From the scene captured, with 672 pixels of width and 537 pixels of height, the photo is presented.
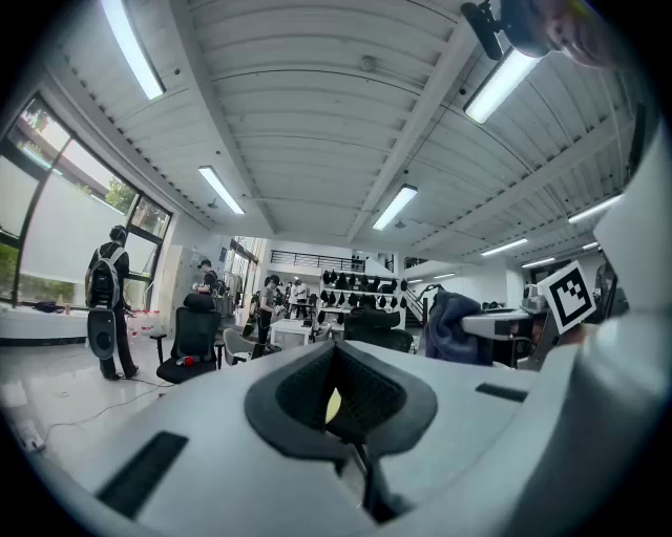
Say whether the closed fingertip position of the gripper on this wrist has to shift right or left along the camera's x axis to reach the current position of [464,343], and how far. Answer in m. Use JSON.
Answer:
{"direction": "right", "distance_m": 0.164}

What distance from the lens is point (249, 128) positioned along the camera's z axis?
1.28 meters

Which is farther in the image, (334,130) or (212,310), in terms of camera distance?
(212,310)

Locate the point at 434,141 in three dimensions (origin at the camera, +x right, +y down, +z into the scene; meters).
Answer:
(1.085, -1.335, 1.269)

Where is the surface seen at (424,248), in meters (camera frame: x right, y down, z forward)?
(2.444, -0.443, 3.877)

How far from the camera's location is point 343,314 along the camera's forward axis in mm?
3231

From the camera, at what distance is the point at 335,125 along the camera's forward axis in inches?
50.74

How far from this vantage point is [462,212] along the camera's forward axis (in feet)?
7.78

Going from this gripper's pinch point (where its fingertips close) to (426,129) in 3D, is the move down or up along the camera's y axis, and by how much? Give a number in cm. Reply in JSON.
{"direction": "up", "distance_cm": 142.5}

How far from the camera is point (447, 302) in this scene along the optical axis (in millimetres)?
200

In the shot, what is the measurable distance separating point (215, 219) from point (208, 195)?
1.16 metres

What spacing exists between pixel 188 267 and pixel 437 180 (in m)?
4.69

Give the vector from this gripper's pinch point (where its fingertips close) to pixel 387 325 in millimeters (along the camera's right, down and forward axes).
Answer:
(440, 451, 1102)

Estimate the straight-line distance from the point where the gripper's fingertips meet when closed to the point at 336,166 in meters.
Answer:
2.22

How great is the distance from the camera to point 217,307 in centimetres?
367.8

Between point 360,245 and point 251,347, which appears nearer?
point 251,347

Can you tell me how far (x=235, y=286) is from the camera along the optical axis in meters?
4.59

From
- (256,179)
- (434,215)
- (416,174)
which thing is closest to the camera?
(416,174)

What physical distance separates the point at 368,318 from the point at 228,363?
1.35m

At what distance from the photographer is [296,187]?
2341mm

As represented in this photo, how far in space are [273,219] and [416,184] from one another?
9.811 feet

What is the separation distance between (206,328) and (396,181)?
3.04m

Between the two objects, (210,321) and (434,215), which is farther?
(434,215)

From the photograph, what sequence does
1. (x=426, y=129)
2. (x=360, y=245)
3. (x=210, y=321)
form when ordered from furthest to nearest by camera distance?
(x=360, y=245) > (x=210, y=321) > (x=426, y=129)

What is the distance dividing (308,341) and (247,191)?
250.9cm

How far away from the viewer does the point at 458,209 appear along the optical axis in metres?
2.33

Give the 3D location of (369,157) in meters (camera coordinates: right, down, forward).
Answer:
(0.431, -1.297, 1.678)
